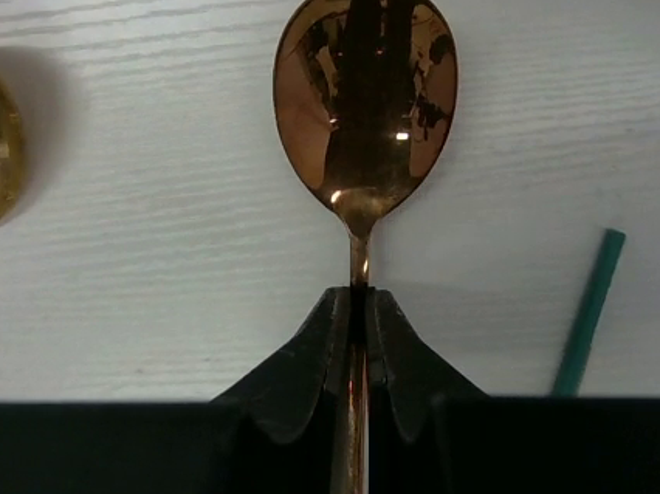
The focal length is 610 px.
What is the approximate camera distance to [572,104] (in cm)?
14.7

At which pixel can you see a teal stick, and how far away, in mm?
[587, 313], 158 mm

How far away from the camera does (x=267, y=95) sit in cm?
15.0

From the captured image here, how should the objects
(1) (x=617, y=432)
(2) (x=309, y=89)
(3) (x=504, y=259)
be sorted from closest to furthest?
(1) (x=617, y=432) < (2) (x=309, y=89) < (3) (x=504, y=259)

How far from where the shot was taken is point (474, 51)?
0.477ft

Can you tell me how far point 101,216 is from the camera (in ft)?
0.52

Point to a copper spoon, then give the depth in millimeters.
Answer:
[366,96], 133 millimeters

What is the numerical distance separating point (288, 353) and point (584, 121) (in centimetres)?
9.7

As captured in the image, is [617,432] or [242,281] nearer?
[617,432]

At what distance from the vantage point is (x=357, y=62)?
131 mm

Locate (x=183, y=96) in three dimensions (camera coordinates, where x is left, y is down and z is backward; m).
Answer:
(0.036, -0.037, -0.151)

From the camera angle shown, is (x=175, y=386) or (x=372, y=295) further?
(x=175, y=386)

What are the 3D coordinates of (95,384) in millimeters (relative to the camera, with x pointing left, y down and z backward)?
(63, 37, -169)

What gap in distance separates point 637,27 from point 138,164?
128mm

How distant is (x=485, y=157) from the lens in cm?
15.1

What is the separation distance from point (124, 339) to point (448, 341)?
8.6 centimetres

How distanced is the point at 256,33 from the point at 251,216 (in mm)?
45

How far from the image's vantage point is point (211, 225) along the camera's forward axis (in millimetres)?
158

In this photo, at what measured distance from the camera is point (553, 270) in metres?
0.16
